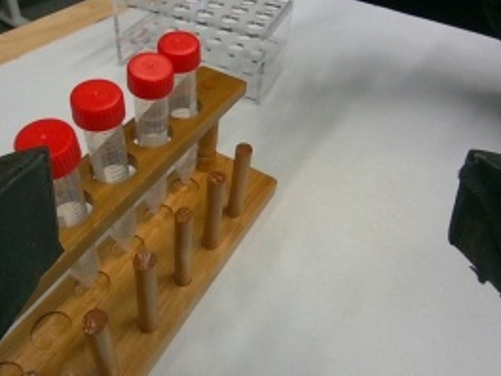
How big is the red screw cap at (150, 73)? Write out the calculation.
Real size ≈ 2.1 cm
Endpoints: (150, 54), (150, 99)
Apparent size = 99 - 54 = 45 px
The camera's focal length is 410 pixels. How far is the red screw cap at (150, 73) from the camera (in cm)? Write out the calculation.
Distance = focal length · real size / apparent size = 410 · 2.1 / 45 = 19.1 cm
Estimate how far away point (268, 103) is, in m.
0.394
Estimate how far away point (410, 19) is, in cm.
55.2
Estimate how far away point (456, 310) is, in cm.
24.2
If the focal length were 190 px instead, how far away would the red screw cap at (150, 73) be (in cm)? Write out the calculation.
Distance = focal length · real size / apparent size = 190 · 2.1 / 45 = 8.9 cm
